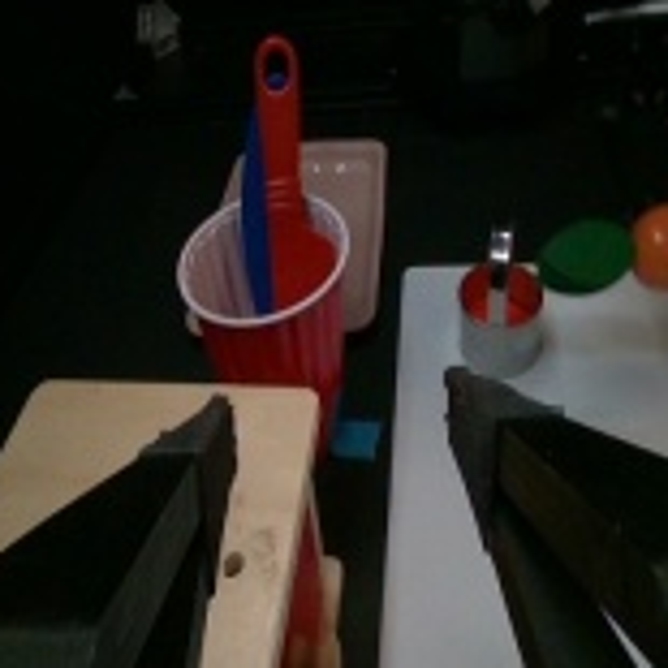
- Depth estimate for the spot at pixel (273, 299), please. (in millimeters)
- 410 millimeters
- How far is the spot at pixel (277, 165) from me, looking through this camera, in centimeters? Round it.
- 41 centimeters
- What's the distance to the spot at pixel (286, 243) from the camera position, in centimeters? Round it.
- 41 centimeters
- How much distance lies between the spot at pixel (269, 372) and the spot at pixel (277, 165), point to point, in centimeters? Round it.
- 9 centimeters
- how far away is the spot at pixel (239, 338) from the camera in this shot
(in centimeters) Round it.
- 38 centimeters
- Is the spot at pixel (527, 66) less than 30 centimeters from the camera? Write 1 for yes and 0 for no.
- 0
